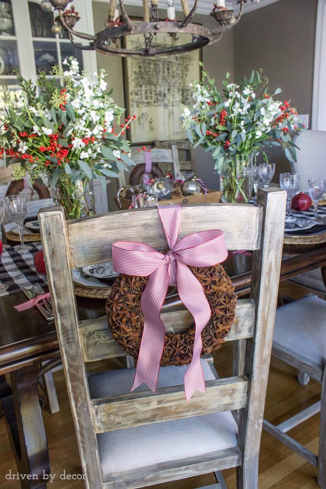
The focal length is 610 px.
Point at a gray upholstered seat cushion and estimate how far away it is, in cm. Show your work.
Position in the image: (162, 432)
Edge pixels: (91, 395), (236, 434)
Apparent size = √((236 − 91)² + (434 − 395)²) = 150 px
True size ≈ 37.8 cm
Depth = focal length × true size / apparent size = 610 × 37.8 / 150 = 153.7 cm
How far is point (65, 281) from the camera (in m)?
1.278
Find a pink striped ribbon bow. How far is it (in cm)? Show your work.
Position in the image: (159, 286)
Edge pixels: (154, 392), (174, 204)
Apparent size = √((174 − 154)² + (392 − 204)²) = 189 px
True size ≈ 39.3 cm
Depth = focal length × true size / apparent size = 610 × 39.3 / 189 = 126.8 cm
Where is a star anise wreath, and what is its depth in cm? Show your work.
Position in the image: (181, 342)
Edge pixels: (108, 320), (234, 310)
Apparent size = √((234 − 108)² + (320 − 310)²) = 126 px
True size ≈ 27.3 cm
Depth = focal length × true size / apparent size = 610 × 27.3 / 126 = 132.2 cm
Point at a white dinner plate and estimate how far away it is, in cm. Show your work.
Position in the image: (87, 281)
Edge pixels: (72, 274), (107, 288)
Apparent size = √((107 − 72)² + (288 − 274)²) = 38 px
True size ≈ 11.1 cm
Depth = focal length × true size / apparent size = 610 × 11.1 / 38 = 178.2 cm
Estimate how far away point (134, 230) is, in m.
1.274
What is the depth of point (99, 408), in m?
1.393
